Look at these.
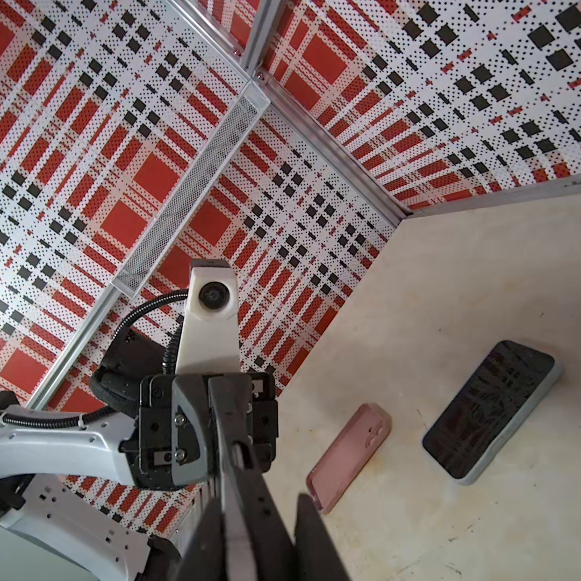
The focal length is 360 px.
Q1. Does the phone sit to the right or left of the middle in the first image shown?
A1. right

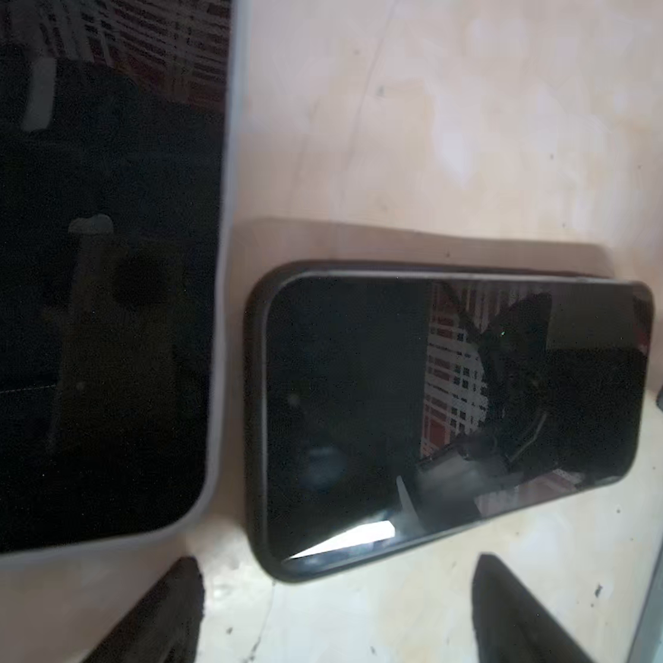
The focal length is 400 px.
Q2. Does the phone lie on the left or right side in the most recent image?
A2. right

